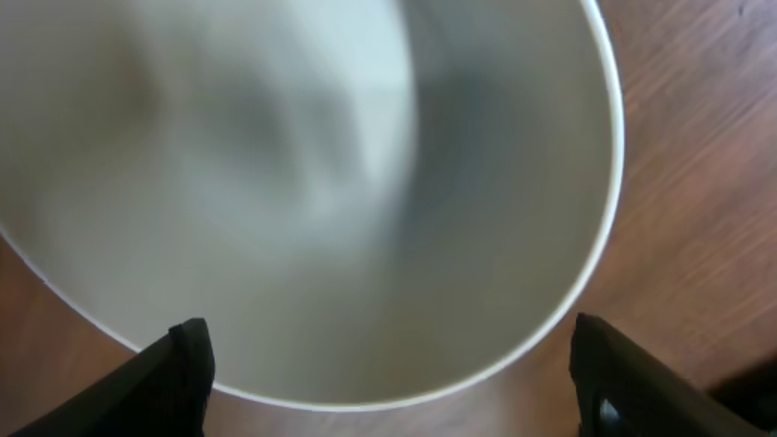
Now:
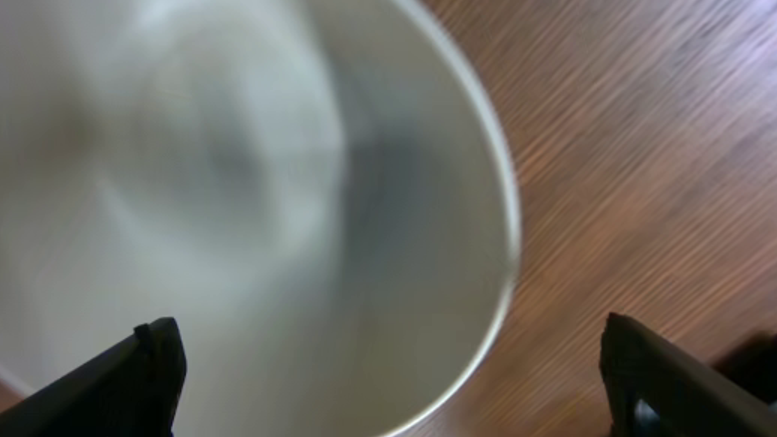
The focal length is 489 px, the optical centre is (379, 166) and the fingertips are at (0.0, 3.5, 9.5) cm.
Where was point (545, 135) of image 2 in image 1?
[638, 74]
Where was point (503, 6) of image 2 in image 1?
out of view
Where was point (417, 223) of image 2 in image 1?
[488, 168]
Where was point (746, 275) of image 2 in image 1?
out of view
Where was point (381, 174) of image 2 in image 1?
[450, 115]
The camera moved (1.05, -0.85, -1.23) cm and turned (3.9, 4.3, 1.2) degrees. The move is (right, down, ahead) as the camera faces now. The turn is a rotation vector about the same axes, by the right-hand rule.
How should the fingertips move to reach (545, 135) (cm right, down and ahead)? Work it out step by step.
Match in image 1: (638, 74)
Lens distortion: small
Without the rotation = (638, 74) rotated by (-3.9, -4.3, -1.2) degrees = (589, 106)
Shift in x = 589 - 545 = 44 px
Pixels from centre = 589 - 379 = 210 px
Depth = (focal length * move right - pixels from centre * move ahead) / shift = (489 * 1.05 - 210 * (-1.23)) / 44 = (513.45 - (-258.3)) / 44 = 771.75 / 44 = 17.5 cm
Right of the camera = (x - centre x) * depth / focal length = (545 - 379) * 17.5 / 489 = 5.9 cm
Down from the camera = (y - centre y) * depth / focal length = (135 - 166) * 17.5 / 489 = -1.1 cm
From the fingertips = (right, down, depth) - fingertips = (5.9, -1.1, 17.5) - (0.0, 3.5, 9.5) = (5.9, -4.6, 8.0) cm
Would closing now pinch that exact spot? no
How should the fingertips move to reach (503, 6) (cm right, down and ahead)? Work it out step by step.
Match in image 1: out of view, so can't triangulate
Depth ≈ 15.3 cm
Right of the camera = (x - centre x) * depth / focal length = (503 - 379) * 15.3 / 489 = 3.9 cm
Down from the camera = (y - centre y) * depth / focal length = (6 - 166) * 15.3 / 489 = -5.0 cm
From the fingertips = (right, down, depth) - fingertips = (3.9, -5.0, 15.3) - (0.0, 3.5, 9.5) = (3.9, -8.5, 5.8) cm
Would closing now pinch that exact spot? no
